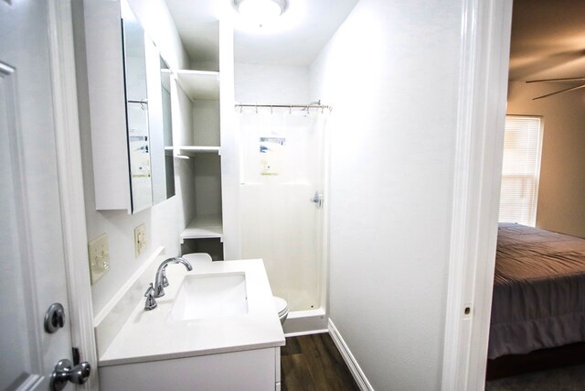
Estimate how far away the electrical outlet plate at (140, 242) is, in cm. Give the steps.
Edges: (139, 225), (140, 254)
Real size ~ 12.8 cm
Apparent size = sqrt((140 - 139)**2 + (254 - 225)**2) = 29 px
Focal length ~ 270 px
Distance = focal length * real size / apparent size = 270 * 12.8 / 29 = 119.2 cm
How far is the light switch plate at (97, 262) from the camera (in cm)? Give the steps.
Edges: (106, 234), (92, 284)
Real size ~ 16.4 cm
Apparent size = sqrt((106 - 92)**2 + (284 - 234)**2) = 52 px
Distance = focal length * real size / apparent size = 270 * 16.4 / 52 = 85.2 cm
